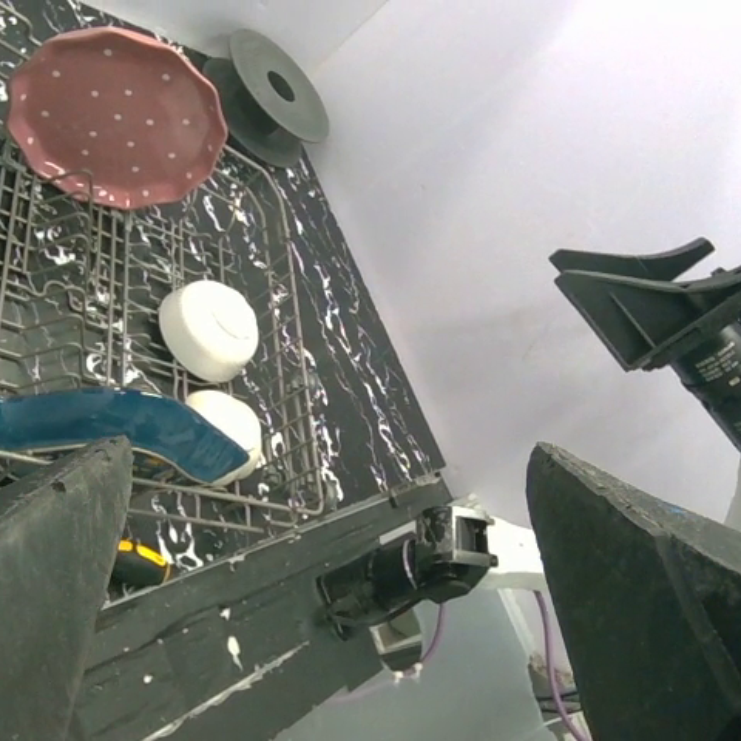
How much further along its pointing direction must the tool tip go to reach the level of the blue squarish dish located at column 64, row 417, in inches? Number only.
6.6
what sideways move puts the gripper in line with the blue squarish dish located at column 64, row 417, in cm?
16.9 to the left
